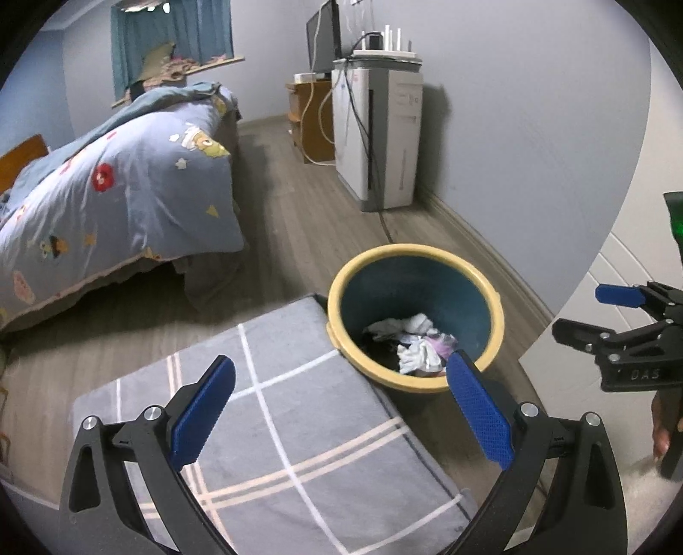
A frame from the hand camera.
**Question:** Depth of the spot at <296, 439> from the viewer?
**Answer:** 0.261 metres

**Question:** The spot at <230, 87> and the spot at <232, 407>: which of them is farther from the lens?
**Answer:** the spot at <230, 87>

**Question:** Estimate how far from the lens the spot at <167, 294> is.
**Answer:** 0.739 metres

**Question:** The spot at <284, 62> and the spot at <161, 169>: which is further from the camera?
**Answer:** the spot at <284, 62>

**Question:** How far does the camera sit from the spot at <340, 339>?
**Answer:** 0.318 metres

